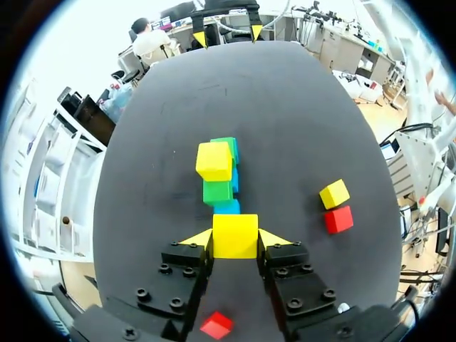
Does the green cube at column 217, row 192 measure under 1 cm across? Return a boolean.
Answer:
False
What displacement of the yellow cube at column 235, row 231, in camera-frame left/right, up/down and forward/back, would make it coincide with the green cube at column 217, row 192? A rough figure will do.
Answer:
Left 2 cm, up 2 cm, forward 6 cm.
On the image's horizontal axis, does the red cube at column 339, row 220 fall left or right of the blue cube at column 231, row 208?
Answer:
Right.
Compared with the yellow cube at column 235, row 231, is the blue cube at column 231, row 208 closer to the camera or farther from it?
Answer:
Farther.
